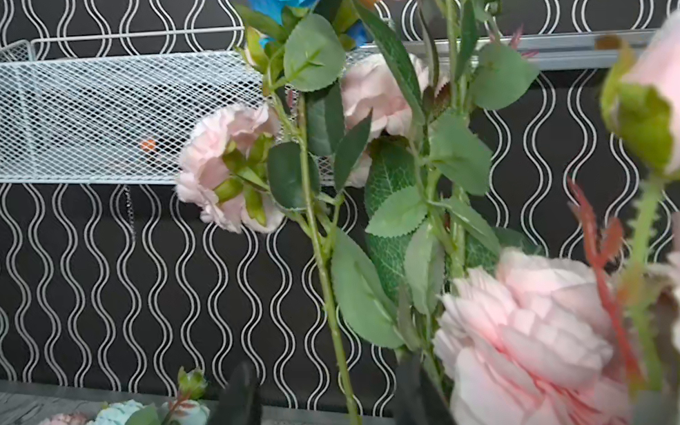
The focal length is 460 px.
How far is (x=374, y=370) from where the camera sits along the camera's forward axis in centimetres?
60.3

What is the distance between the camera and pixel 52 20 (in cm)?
51.5

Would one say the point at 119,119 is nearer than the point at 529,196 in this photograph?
Yes

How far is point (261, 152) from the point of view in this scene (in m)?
0.264

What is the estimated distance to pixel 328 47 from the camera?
198mm

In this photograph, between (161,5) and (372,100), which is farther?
(161,5)

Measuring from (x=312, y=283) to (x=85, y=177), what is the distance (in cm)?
27.7

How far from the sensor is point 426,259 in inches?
8.15

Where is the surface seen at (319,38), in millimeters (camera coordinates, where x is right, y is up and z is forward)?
(-10, 73, 197)

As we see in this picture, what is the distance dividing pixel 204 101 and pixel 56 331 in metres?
0.462

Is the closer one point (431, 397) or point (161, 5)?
point (431, 397)

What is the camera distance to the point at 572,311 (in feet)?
0.474

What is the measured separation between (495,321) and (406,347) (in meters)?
0.066

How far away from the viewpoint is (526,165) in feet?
1.615

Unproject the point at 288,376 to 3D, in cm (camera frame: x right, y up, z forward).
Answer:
(-6.7, -18.5, 62.5)

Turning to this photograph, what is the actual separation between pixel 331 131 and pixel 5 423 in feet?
2.032

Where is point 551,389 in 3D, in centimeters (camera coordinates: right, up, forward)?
(5.9, -4.4, 14.2)

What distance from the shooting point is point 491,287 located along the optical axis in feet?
0.522

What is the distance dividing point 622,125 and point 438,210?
0.112 meters

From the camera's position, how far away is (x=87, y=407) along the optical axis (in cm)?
62.4

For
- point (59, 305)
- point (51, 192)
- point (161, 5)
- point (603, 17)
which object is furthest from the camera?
point (59, 305)

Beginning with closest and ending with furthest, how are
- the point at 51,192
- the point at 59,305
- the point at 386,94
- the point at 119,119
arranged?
the point at 386,94 → the point at 119,119 → the point at 51,192 → the point at 59,305

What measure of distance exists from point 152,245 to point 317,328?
0.756 ft
